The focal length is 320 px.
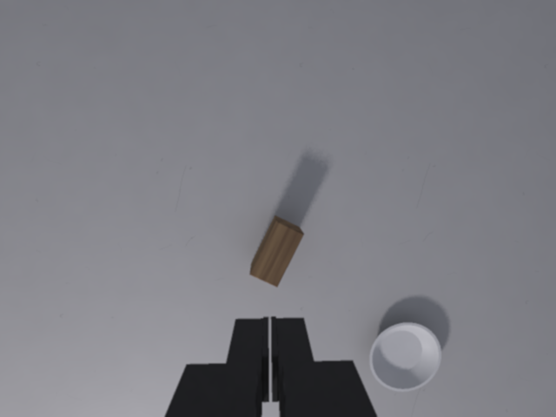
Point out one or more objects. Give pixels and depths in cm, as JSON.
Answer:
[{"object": "bowl", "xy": [405, 357], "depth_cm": 35.9}, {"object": "block", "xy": [276, 251], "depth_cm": 30.1}]

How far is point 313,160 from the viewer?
33.3 centimetres

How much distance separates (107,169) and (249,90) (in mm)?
165

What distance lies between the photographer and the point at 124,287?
339mm

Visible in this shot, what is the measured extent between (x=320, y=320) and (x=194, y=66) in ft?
0.975

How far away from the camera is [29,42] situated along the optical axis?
0.308 metres

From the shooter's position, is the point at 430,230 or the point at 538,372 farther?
the point at 538,372

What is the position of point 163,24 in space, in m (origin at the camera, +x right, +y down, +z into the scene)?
(-0.111, -0.179, 0.312)

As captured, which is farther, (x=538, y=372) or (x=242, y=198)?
(x=538, y=372)

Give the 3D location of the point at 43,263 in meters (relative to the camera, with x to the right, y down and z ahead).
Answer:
(-0.244, 0.057, 0.333)

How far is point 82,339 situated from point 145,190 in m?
0.176

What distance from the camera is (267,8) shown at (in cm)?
31.4

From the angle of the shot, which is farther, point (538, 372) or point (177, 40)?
point (538, 372)

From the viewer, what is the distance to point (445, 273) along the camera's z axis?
354 mm

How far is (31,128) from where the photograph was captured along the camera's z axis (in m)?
0.317

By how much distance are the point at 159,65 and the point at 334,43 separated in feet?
0.578

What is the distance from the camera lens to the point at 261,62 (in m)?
0.320

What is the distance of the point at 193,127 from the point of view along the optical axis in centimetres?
32.4
